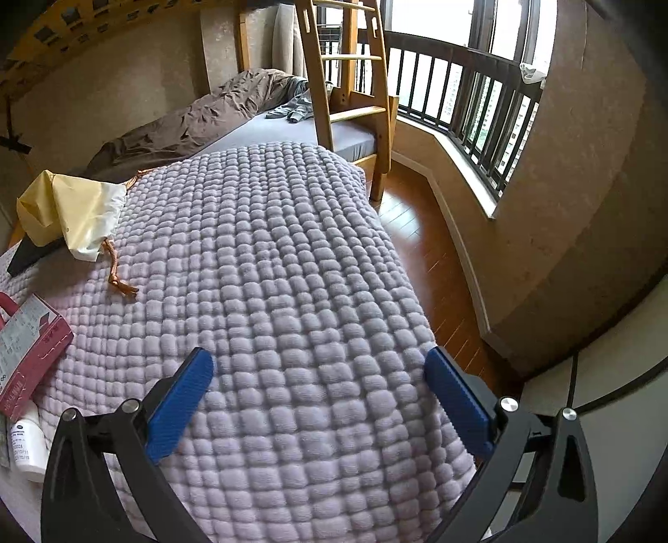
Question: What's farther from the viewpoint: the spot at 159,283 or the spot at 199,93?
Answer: the spot at 199,93

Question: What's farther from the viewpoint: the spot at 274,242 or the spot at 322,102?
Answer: the spot at 322,102

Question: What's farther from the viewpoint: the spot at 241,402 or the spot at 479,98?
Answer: the spot at 479,98

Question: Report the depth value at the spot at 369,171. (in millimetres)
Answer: about 1282 millimeters

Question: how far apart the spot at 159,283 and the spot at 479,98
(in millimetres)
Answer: about 1730 millimeters

